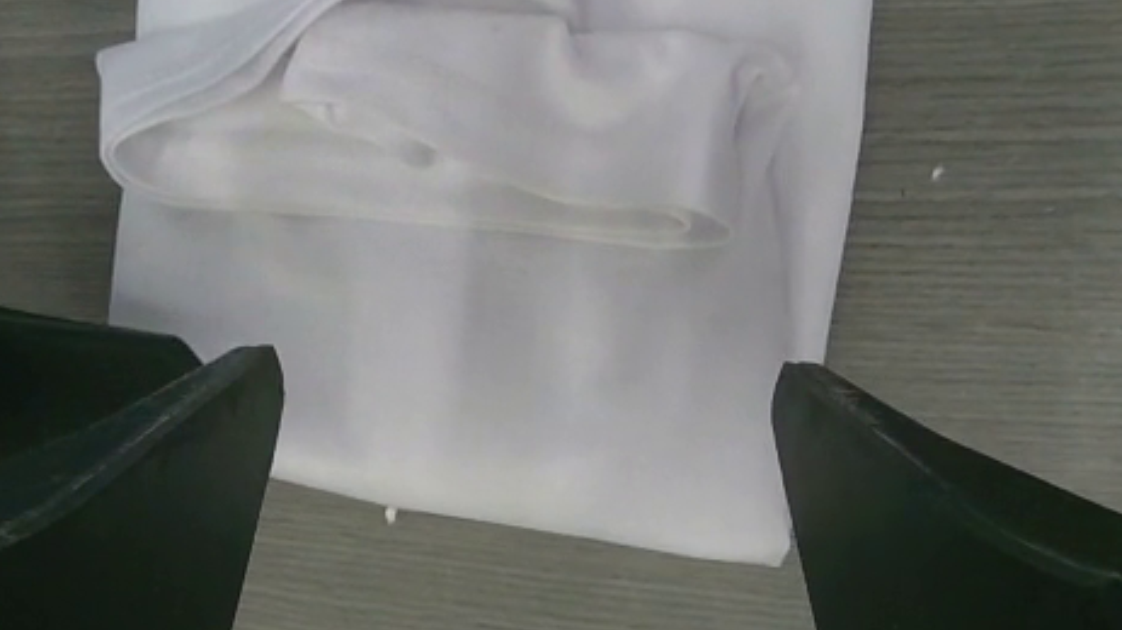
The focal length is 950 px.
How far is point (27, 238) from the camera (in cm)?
30.2
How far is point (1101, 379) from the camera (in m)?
0.220
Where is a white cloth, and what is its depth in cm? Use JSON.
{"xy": [483, 107], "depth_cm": 22.4}
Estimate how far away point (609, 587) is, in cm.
25.6
